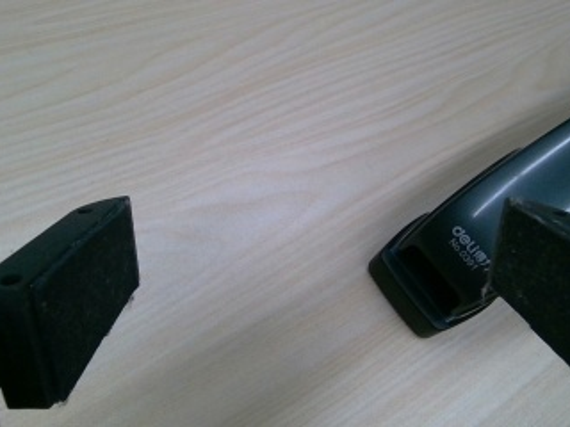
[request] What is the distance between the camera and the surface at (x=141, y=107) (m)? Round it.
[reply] Approximately 0.22 meters.
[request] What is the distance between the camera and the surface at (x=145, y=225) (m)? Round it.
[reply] Approximately 0.19 meters.
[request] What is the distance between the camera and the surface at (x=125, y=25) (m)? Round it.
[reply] Approximately 0.25 meters.
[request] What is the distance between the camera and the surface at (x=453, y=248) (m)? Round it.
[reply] Approximately 0.16 meters.
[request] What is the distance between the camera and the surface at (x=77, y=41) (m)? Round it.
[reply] Approximately 0.24 meters.
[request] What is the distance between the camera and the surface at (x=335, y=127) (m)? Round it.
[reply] Approximately 0.24 meters.
